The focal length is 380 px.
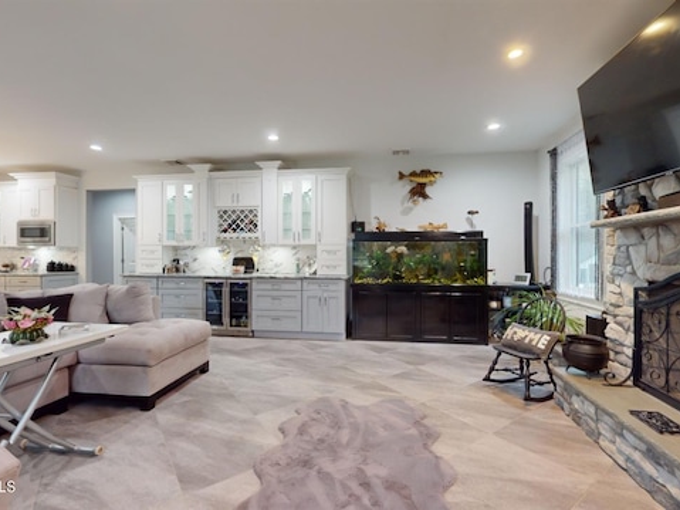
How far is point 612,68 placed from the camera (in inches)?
93.8

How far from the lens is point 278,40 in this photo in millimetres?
2631

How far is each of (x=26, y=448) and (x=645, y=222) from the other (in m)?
4.10

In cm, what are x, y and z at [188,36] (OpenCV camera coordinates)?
(-103, -149, 259)

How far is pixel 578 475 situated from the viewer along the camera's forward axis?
205 centimetres

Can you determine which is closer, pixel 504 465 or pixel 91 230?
pixel 504 465

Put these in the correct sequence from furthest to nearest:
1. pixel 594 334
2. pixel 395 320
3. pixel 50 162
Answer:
1. pixel 50 162
2. pixel 395 320
3. pixel 594 334

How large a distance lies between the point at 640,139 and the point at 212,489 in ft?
10.5

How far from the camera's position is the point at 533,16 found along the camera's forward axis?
231 centimetres

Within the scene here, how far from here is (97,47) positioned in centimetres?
274

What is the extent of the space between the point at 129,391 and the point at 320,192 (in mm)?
3545

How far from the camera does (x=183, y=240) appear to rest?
6.02 metres

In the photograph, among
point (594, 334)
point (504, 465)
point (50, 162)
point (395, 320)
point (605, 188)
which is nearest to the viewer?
point (504, 465)

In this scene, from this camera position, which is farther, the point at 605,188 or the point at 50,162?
the point at 50,162

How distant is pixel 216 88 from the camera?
3.42m

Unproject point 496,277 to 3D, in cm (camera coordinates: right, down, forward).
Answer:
(235, 34, 559)

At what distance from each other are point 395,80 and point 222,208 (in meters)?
3.68

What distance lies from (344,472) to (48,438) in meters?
1.80

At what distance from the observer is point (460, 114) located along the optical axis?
4.00m

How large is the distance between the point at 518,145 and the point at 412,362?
3.33 m

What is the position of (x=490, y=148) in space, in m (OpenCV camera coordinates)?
(2.14, -1.51, 5.29)

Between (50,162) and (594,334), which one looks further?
(50,162)

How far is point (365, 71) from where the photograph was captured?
307 cm
